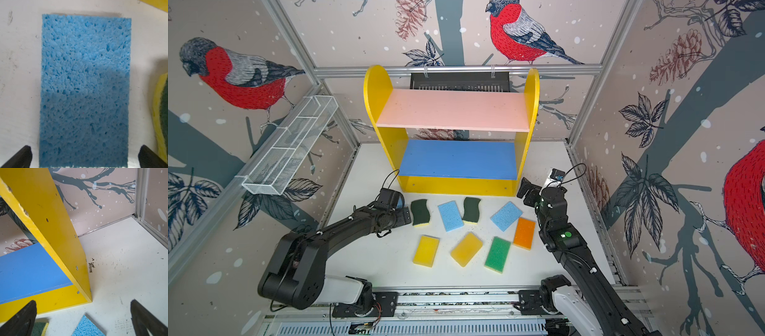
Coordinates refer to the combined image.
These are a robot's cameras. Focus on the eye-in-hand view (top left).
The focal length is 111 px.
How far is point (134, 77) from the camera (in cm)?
11.0
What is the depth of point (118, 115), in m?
0.09
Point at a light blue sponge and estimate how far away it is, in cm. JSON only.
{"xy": [85, 89], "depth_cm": 9.2}
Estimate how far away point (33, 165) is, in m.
0.11
